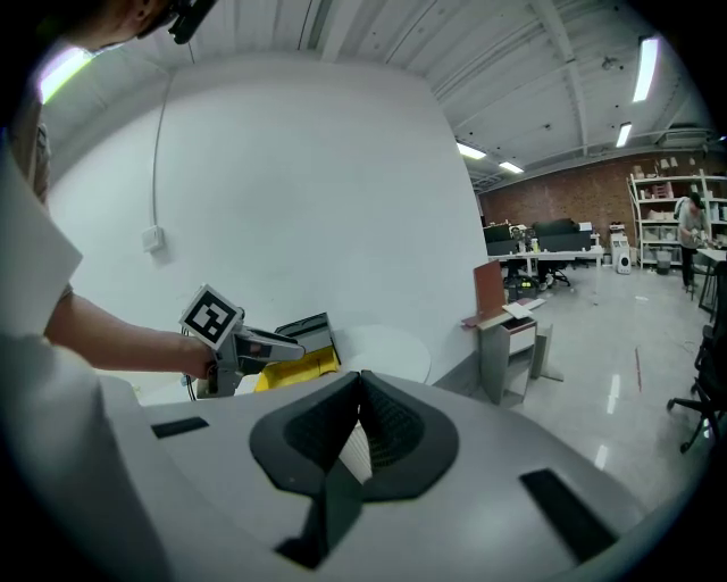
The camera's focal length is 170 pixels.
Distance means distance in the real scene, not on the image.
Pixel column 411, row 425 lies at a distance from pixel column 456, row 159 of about one hundred sixty-eight centimetres.
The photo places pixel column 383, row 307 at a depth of eighty-eight centimetres.
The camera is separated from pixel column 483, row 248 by one hundred twenty-six centimetres.
